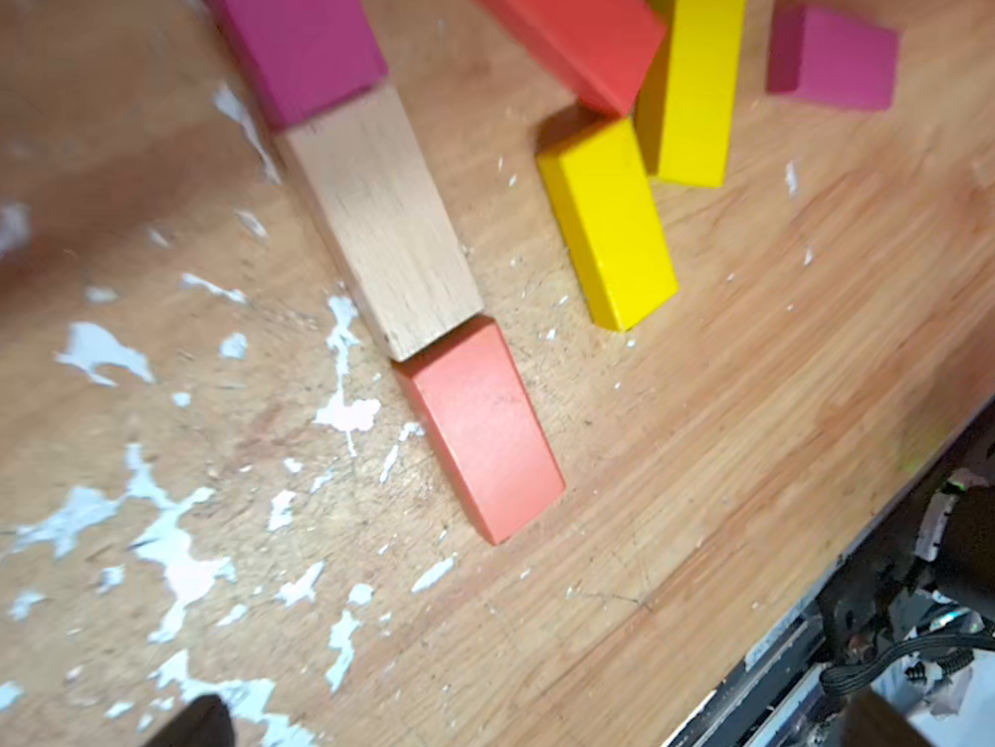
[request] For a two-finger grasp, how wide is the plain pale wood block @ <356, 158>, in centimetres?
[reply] Approx. 3.1 cm.
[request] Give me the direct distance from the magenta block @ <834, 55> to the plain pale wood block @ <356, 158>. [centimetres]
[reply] Approx. 18.7 cm.
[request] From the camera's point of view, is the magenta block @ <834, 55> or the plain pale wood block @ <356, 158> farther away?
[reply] The magenta block.
